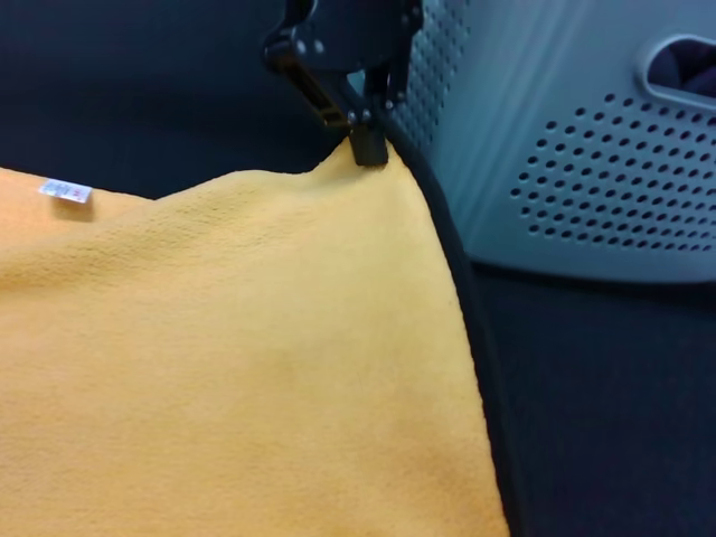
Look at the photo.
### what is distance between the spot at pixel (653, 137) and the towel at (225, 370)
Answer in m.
0.245 metres

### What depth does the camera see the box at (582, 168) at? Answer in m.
0.362 metres

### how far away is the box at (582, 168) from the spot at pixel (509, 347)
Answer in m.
0.103 metres

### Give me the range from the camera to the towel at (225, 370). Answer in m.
0.295 metres

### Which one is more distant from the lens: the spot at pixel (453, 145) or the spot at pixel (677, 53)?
the spot at pixel (453, 145)

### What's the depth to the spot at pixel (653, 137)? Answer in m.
0.353 metres

